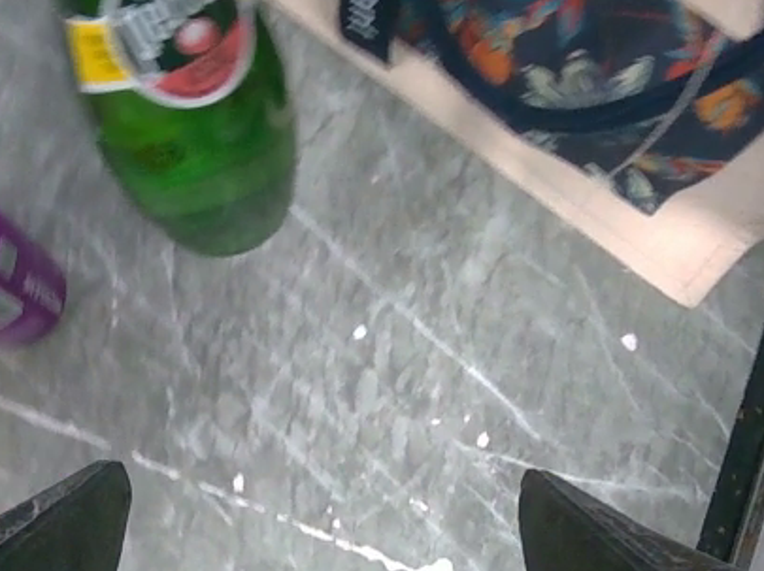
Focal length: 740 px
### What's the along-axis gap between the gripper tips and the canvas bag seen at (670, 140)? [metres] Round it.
0.25 metres

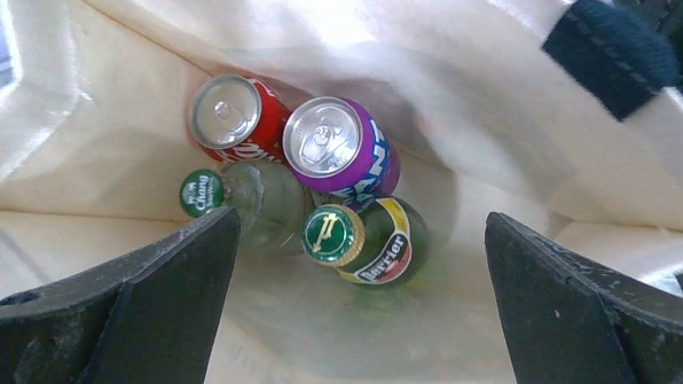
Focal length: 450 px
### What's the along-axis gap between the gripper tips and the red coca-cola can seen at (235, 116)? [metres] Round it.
0.14 metres

